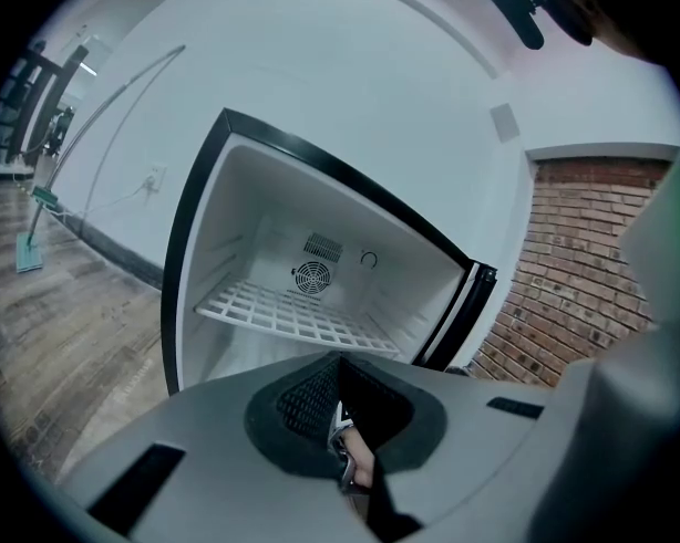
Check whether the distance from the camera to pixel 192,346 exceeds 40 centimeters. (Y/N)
N
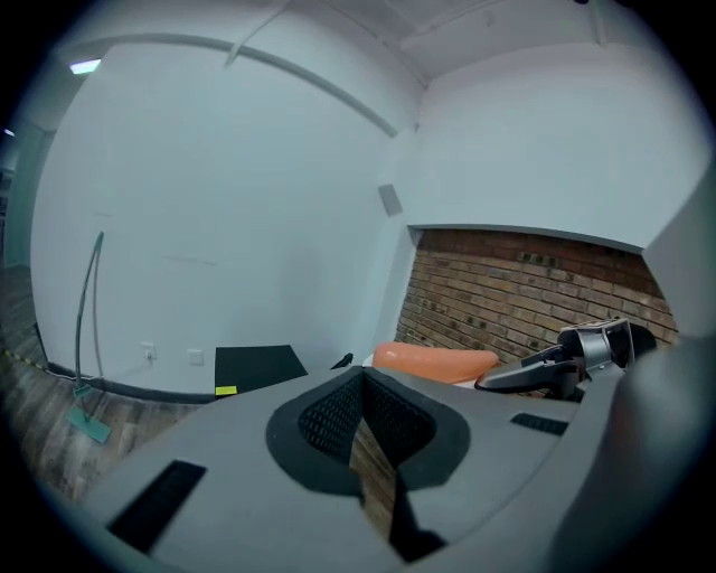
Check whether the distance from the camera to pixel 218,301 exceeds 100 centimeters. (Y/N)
N
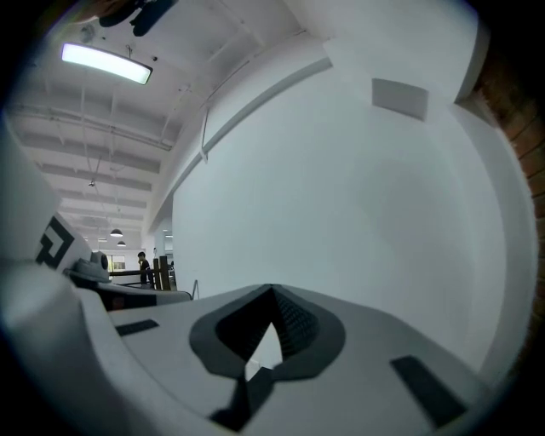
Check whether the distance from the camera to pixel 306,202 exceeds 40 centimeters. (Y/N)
Y
